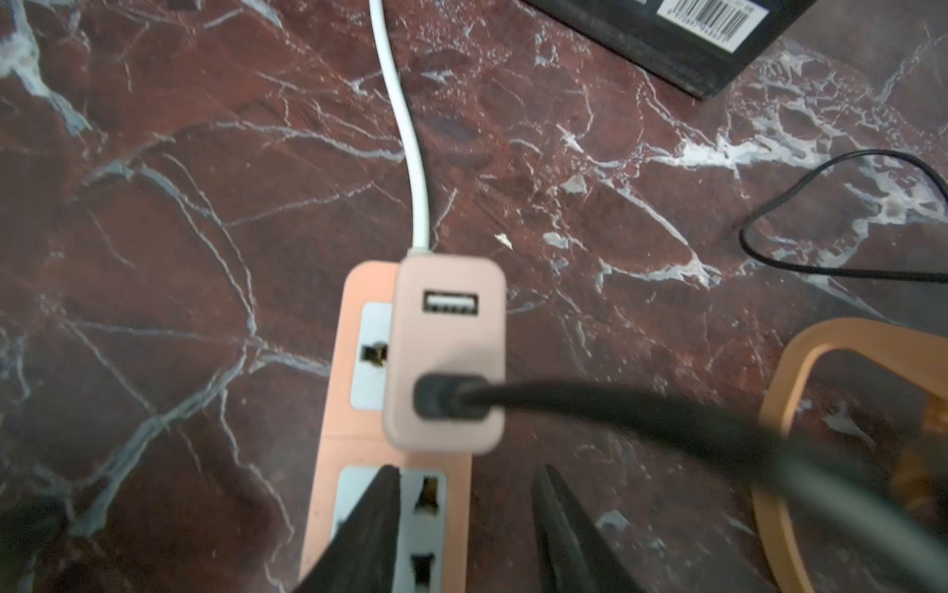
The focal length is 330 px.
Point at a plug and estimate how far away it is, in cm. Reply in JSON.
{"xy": [449, 303], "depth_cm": 7.4}
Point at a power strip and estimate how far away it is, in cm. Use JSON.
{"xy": [357, 449], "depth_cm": 10.6}
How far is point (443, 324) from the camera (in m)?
0.073
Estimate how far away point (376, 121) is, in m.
0.171
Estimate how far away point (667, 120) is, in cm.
19.0
